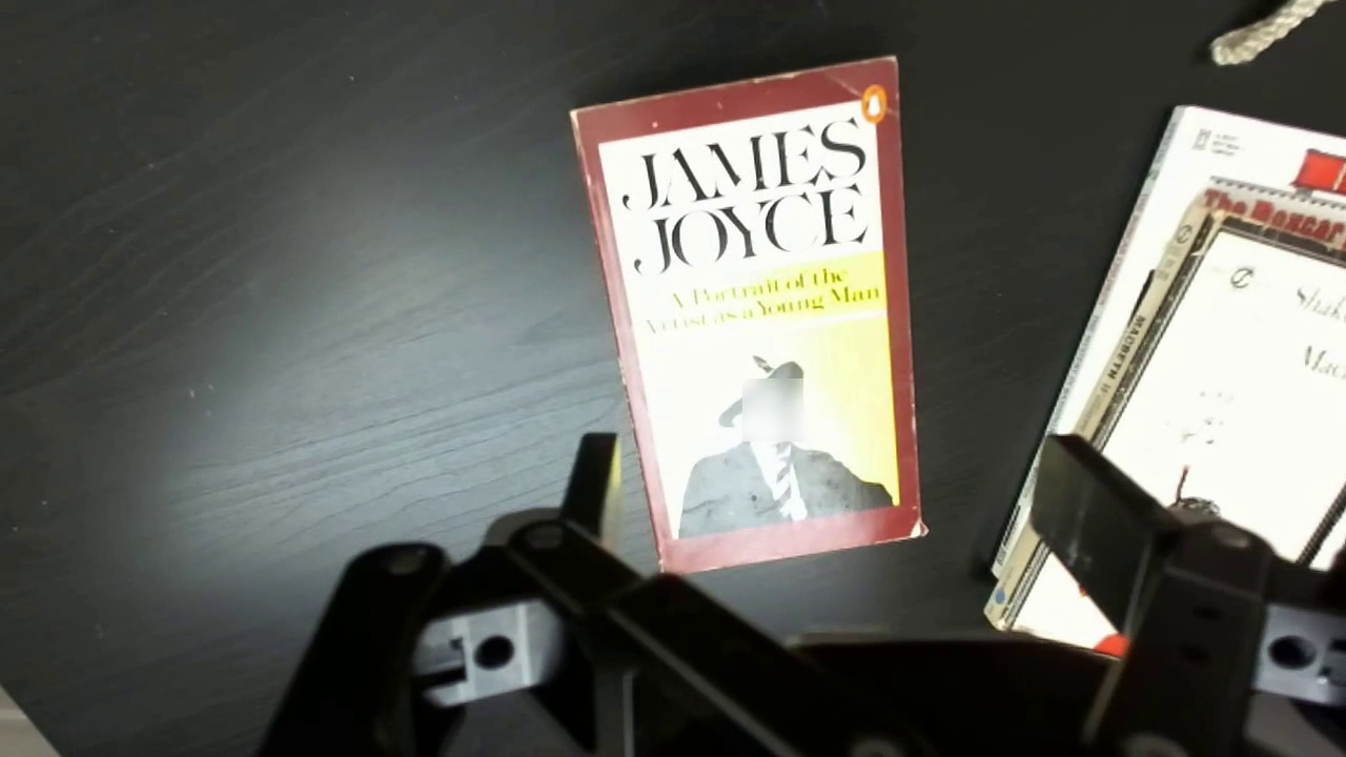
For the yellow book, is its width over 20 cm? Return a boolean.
false
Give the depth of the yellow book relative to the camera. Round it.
26 cm
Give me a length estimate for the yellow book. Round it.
17 cm
